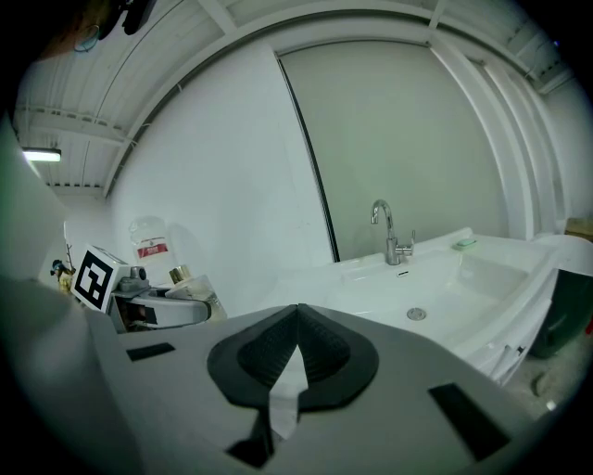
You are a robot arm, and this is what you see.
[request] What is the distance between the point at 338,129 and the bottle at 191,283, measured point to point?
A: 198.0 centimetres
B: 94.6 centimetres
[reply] B: 94.6 centimetres
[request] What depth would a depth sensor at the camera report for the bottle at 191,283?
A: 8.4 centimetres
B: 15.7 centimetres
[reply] B: 15.7 centimetres
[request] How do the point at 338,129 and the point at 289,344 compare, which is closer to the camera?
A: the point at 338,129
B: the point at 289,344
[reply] B: the point at 289,344
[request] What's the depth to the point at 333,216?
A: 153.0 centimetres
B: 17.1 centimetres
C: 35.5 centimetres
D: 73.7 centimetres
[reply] D: 73.7 centimetres
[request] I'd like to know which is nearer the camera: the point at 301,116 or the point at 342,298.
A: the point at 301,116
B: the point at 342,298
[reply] B: the point at 342,298
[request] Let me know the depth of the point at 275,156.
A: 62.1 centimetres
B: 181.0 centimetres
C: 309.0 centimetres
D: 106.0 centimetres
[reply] A: 62.1 centimetres
